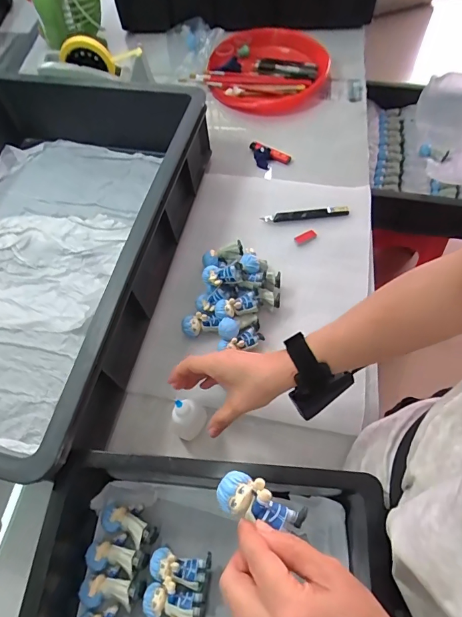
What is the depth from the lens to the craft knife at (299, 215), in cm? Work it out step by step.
Edge pixels: (261, 219), (349, 210)
Actual span across the view ~ 14.4 cm
Apparent span = sqrt((349 - 261)**2 + (219 - 210)**2) = 88 px
Focal length ~ 390 px
Distance from the camera = focal length * actual span / apparent span = 390 * 14.4 / 88 = 63.8 cm
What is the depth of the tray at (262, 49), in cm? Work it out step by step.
Edge pixels: (207, 68), (330, 68)
Actual span across the view ~ 25.3 cm
Apparent span = 330 - 207 = 123 px
Distance from the camera = focal length * actual span / apparent span = 390 * 25.3 / 123 = 80.2 cm
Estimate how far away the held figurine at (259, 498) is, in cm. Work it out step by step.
Edge pixels: (217, 487), (307, 515)
Actual span across the view ~ 6.6 cm
Apparent span = sqrt((307 - 217)**2 + (515 - 487)**2) = 94 px
Distance from the camera = focal length * actual span / apparent span = 390 * 6.6 / 94 = 27.4 cm
